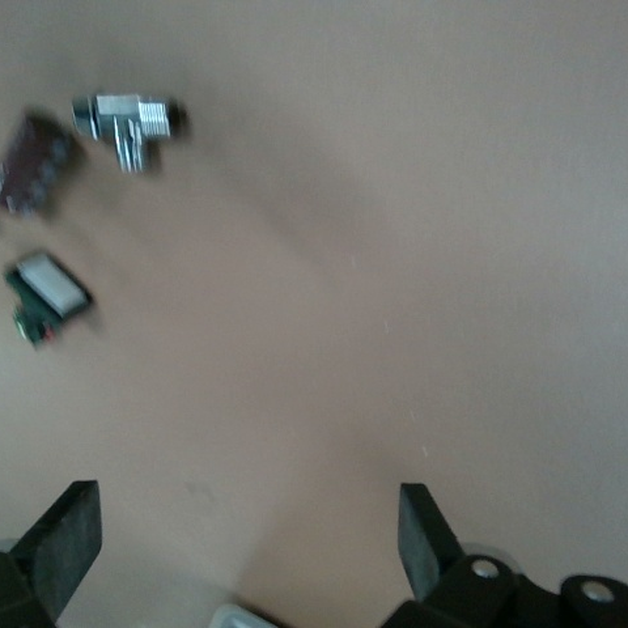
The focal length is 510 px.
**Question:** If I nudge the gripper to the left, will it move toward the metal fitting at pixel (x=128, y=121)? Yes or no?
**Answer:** yes

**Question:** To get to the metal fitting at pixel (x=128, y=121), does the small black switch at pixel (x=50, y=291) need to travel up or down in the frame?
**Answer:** up

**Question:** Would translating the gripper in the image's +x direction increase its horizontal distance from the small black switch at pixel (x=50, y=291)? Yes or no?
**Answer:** yes

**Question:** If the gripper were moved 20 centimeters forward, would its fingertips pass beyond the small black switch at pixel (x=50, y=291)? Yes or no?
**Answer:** yes

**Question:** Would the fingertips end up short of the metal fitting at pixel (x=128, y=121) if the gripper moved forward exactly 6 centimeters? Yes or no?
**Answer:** yes

